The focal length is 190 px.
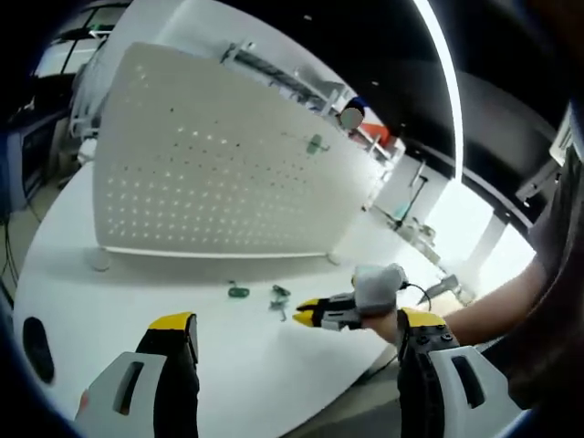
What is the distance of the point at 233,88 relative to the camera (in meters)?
0.235

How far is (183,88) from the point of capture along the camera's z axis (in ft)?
0.636

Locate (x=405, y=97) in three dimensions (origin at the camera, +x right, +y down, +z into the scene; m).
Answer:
(1.876, -2.136, 2.373)

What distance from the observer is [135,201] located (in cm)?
24.6

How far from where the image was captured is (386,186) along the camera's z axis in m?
4.929

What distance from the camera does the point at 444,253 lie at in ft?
12.917

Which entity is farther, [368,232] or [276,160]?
[368,232]

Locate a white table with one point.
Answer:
[109,292]

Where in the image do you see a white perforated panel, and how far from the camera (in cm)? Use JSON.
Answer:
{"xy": [214, 164], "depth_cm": 30.0}

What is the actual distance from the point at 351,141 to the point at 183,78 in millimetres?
392

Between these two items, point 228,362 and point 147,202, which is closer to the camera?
point 228,362

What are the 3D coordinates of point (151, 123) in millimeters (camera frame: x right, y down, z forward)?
(-210, -146, 198)

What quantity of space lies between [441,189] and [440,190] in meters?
0.044

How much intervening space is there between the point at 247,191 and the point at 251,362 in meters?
0.312

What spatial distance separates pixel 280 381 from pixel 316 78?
11.641ft

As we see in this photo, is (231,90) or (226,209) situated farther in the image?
(226,209)

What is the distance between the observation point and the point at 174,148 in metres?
0.243

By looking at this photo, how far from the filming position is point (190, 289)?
31.0cm

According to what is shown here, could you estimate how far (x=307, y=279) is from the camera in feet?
1.710
